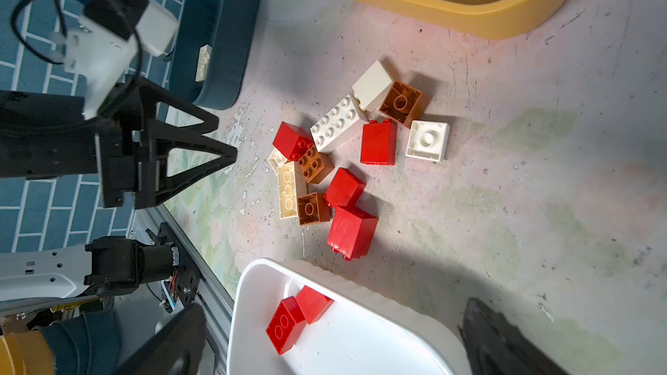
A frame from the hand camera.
Counting only the direction the gripper points, the red lego at (379, 134) is ahead of the jaw tips by 0.187 m.
From the lens, the brown lego at (313, 208) is about 0.300 m away.
